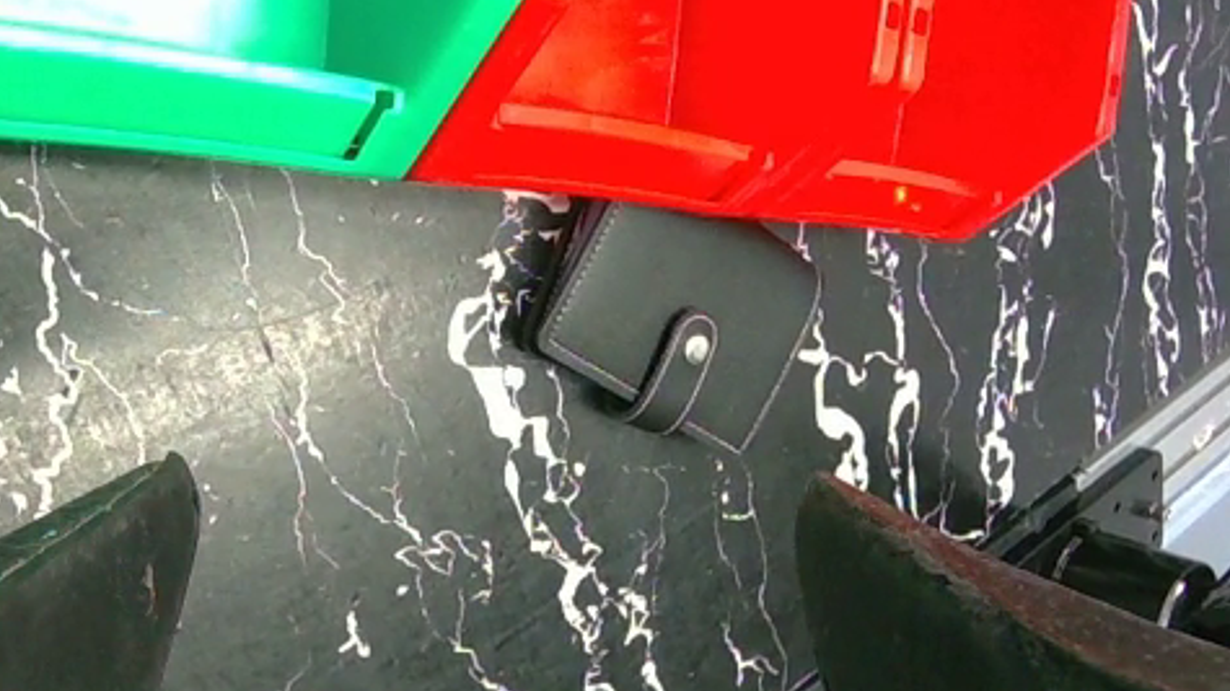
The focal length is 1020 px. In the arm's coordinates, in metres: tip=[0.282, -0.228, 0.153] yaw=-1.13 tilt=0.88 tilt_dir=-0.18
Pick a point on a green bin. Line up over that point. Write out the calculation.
Green bin: pixel (135, 94)
Where the gripper would land: (190, 348)
Error right in the image ≈ -0.021 m
Error up in the image ≈ 0.060 m
Image right, in the arm's axes = (cos(yaw), sin(yaw)) = (cos(-1.13), sin(-1.13)) = (0.427, -0.904)
Image up, in the arm's axes = (-sin(yaw), cos(yaw)) = (0.904, 0.427)
Move = error right * image right + error up * image up = -0.021 * (0.427, -0.904) + 0.060 * (0.904, 0.427) = (0.045, 0.045) m
New position = tip + move = (0.282, -0.228) + (0.045, 0.045) = (0.327, -0.183) m
Distance to move = sqrt(0.045^2 + 0.045^2) = 0.064 m
Lined up before the move (within 0.02 m)? 0.064 >= 0.02, so no
